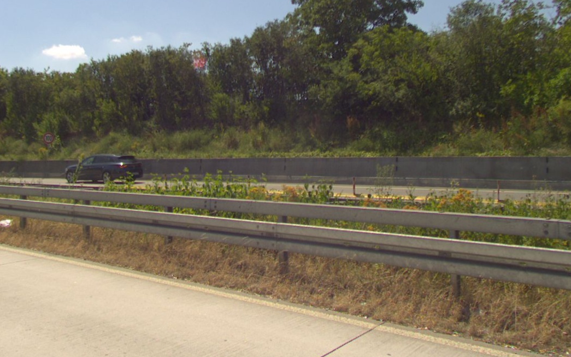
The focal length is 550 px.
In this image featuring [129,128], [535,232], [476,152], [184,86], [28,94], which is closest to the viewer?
[535,232]

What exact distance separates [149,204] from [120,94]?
90.5 ft

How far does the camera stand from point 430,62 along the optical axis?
897 inches

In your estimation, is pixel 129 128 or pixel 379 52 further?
pixel 129 128

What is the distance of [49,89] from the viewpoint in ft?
123

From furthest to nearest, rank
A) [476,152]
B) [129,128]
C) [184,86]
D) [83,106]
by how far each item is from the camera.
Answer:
[83,106] > [129,128] > [184,86] > [476,152]

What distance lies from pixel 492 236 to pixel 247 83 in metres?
25.8

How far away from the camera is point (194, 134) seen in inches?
1134

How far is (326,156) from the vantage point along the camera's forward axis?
23.6 meters

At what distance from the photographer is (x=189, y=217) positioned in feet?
22.8

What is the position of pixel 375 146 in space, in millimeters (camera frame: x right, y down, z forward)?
(3685, -1338, 23400)

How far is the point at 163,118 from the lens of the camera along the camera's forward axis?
32.0 metres

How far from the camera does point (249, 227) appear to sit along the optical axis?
6.46 meters

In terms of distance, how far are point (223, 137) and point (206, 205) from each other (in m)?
21.4

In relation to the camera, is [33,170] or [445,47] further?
[33,170]

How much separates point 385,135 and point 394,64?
12.0ft

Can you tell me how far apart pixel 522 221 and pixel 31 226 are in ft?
27.3

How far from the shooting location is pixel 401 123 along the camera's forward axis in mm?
24441

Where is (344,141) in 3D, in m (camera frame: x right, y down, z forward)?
(2.58, -1.62, 24.74)

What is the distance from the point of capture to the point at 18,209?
941 cm

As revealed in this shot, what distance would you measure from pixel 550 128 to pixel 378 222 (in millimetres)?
17025

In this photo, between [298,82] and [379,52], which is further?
[298,82]

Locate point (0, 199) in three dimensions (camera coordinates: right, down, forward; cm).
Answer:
(-644, 48, 1172)
